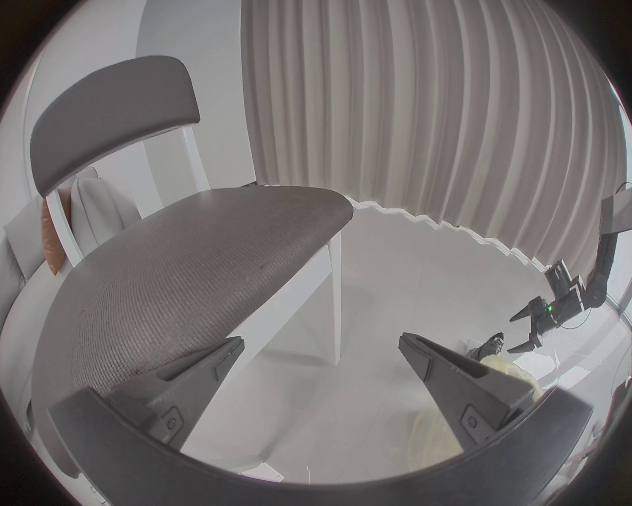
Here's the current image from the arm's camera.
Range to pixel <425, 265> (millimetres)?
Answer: 759 mm
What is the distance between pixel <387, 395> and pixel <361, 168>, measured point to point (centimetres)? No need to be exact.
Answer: 127 cm
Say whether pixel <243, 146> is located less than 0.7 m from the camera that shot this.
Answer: no
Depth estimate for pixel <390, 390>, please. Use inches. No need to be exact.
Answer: 14 in
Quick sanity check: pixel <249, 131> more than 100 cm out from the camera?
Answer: yes
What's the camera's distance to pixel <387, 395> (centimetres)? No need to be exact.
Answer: 36 cm
